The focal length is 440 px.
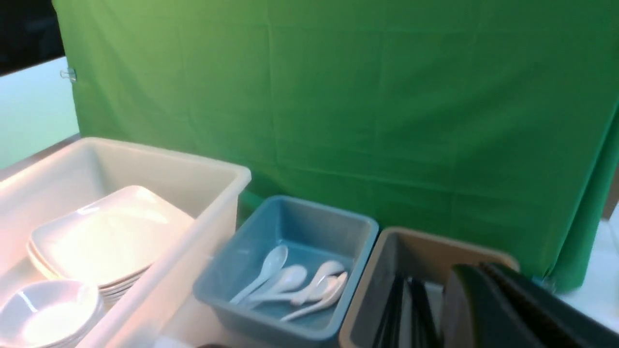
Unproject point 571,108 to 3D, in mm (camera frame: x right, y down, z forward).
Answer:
(348, -100, 606)

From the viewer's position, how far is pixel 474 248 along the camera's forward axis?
2.489ft

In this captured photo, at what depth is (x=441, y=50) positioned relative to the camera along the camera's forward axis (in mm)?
635

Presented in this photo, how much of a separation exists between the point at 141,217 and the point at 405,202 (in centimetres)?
53.1

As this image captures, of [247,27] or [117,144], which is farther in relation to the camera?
[117,144]

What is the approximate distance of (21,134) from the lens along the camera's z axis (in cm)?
132.8

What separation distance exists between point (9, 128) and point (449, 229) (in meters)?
1.308

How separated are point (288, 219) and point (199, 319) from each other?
256 millimetres

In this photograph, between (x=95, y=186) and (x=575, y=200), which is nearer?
(x=575, y=200)

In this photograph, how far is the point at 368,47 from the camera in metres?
0.674

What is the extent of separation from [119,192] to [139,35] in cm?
32.9

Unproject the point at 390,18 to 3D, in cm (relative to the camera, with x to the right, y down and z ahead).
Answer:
(10.5, -23.8, 64.1)

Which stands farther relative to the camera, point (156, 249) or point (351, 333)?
point (156, 249)

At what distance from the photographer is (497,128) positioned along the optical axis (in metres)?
0.657

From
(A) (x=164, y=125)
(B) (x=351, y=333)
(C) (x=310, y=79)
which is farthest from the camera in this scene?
(A) (x=164, y=125)

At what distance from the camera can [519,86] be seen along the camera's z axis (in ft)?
2.026

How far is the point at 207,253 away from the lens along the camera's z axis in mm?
779

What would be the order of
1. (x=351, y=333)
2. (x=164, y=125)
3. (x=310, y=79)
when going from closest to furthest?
(x=351, y=333) → (x=310, y=79) → (x=164, y=125)

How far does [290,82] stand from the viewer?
0.756 meters

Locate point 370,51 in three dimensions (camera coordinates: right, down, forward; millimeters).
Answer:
(80, -201, 676)

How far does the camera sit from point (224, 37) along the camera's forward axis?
76.7cm

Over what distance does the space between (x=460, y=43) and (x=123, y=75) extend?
66.4 centimetres

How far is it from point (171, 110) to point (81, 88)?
0.807 feet
